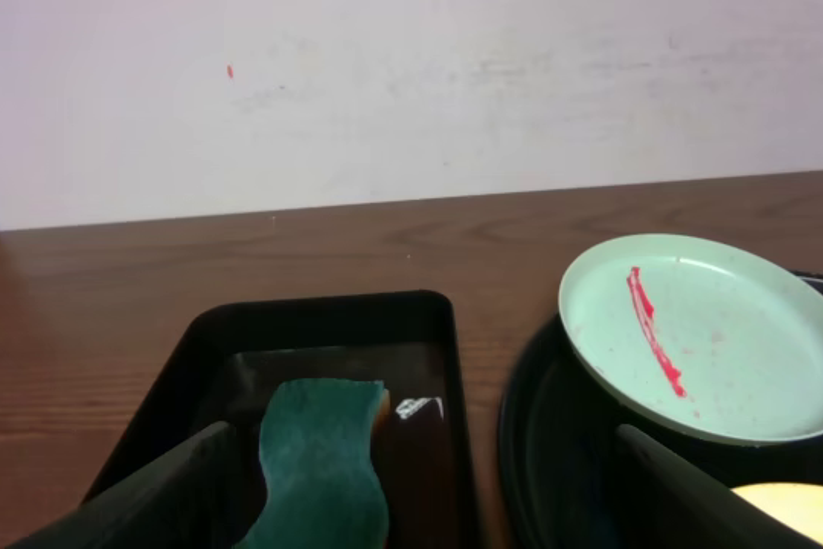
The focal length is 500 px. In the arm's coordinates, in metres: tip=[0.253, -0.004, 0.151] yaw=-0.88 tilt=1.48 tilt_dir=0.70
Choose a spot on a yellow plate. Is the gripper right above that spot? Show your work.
Yellow plate: pixel (814, 511)
Spot straight below the gripper: below the picture
Gap right in the picture ≈ 0.175 m
Gap up in the picture ≈ 0.076 m
Picture right, in the arm's axes = (cos(yaw), sin(yaw)) = (cos(-0.88), sin(-0.88)) = (0.637, -0.771)
Picture up, in the arm's axes = (-sin(yaw), cos(yaw)) = (0.771, 0.637)
Move = gap right · picture right + gap up · picture up = 0.175 · (0.637, -0.771) + 0.076 · (0.771, 0.637) = (0.170, -0.087) m
Goal = tip + move = (0.253, -0.004) + (0.170, -0.087) = (0.423, -0.091) m
Length of the move = √(0.170² + (-0.087)²) = 0.191 m
Lined up (within 0.02 m)? 0.191 ≥ 0.02, so no
